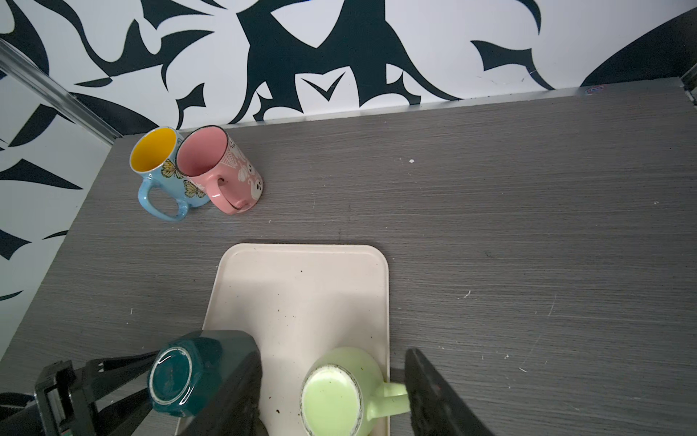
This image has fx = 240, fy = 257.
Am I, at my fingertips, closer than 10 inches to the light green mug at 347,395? Yes
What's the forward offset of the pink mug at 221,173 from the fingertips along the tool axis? 11.1 inches
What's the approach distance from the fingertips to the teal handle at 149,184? 11.9 inches
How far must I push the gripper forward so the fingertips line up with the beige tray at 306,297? 8.3 inches
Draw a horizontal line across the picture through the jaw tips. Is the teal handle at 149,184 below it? No
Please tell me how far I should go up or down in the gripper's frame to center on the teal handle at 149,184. Down: 1.4 inches
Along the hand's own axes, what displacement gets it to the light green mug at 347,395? Right: 0.6 inches, down: 5.3 inches and forward: 2.5 inches
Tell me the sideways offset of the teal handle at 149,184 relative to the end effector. Left: 11.0 inches
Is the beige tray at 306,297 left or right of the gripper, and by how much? Left: 1.4 inches
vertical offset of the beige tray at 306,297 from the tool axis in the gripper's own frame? Down: 6.6 inches
